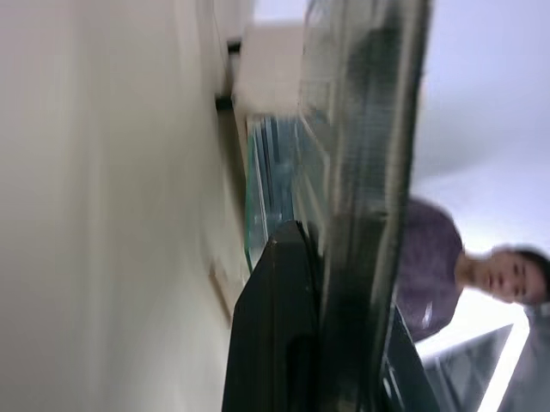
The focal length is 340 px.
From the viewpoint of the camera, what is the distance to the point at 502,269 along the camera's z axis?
0.891m

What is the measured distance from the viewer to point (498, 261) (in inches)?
35.38

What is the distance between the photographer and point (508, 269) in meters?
0.888

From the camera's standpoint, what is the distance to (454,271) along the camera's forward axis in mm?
934

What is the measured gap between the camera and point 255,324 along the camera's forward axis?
0.061m

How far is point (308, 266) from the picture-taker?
0.222 ft

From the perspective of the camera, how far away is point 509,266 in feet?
2.915

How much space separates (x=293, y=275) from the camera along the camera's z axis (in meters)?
0.066
